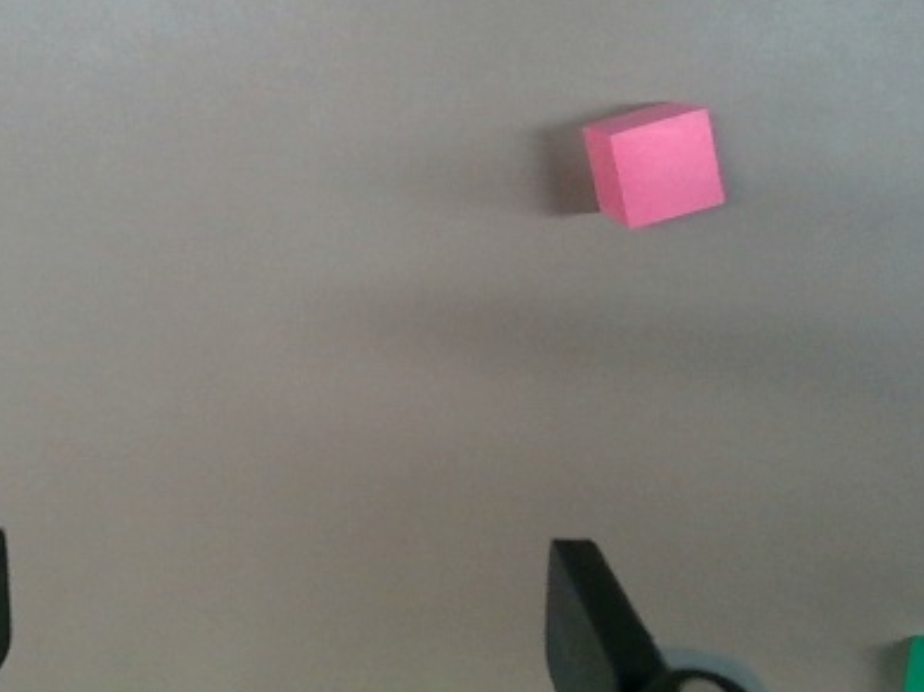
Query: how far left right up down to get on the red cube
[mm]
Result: 197 millimeters right and 77 millimeters up.
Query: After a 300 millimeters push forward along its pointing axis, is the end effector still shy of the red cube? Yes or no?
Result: Yes.
